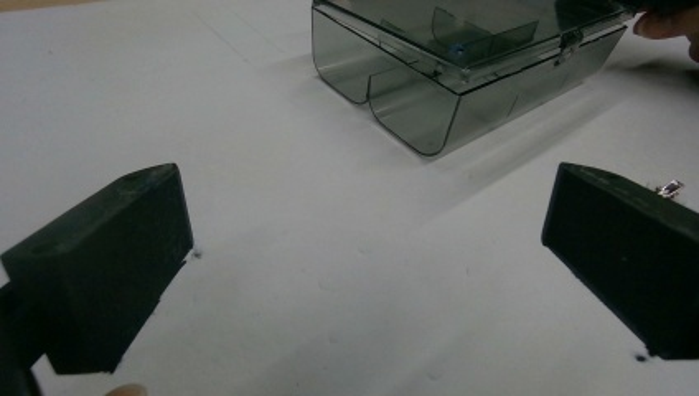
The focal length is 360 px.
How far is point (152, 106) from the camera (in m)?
0.21
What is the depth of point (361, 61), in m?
0.21
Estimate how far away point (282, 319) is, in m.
0.13
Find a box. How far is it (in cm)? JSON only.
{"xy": [460, 75], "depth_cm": 16.3}
